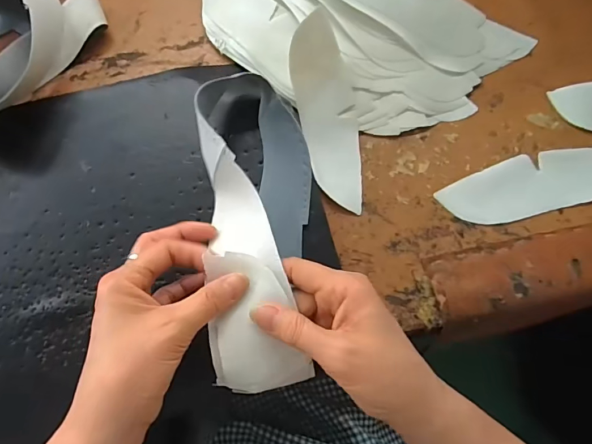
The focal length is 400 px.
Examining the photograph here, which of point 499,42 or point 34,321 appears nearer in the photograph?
point 34,321

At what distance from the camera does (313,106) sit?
40.1 centimetres

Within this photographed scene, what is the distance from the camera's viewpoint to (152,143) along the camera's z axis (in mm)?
372

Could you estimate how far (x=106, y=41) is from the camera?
41.5 centimetres

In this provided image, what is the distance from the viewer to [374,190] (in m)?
0.41

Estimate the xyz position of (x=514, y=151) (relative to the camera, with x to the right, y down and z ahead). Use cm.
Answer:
(21.5, -7.2, 43.1)

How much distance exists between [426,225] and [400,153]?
7.6 centimetres

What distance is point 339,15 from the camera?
39.9 centimetres

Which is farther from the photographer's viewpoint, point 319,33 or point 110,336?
point 319,33

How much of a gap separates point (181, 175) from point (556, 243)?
35.1 cm

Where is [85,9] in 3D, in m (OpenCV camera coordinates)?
(-0.226, -0.229, 0.397)

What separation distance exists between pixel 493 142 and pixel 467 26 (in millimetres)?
132

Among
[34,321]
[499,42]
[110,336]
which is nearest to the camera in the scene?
[110,336]

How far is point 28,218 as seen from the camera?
1.123ft

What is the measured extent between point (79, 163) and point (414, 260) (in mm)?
329

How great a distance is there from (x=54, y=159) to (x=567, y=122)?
0.52m

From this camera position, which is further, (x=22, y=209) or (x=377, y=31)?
(x=377, y=31)

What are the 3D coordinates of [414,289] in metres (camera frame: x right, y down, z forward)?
(0.104, 0.060, 0.385)

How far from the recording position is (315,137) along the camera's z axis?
1.341 feet

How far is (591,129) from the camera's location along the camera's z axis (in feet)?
1.48

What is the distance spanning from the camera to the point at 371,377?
0.25 metres

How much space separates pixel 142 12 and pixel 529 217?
1.511 feet

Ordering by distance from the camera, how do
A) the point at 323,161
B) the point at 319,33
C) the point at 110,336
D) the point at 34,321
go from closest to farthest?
1. the point at 110,336
2. the point at 34,321
3. the point at 319,33
4. the point at 323,161
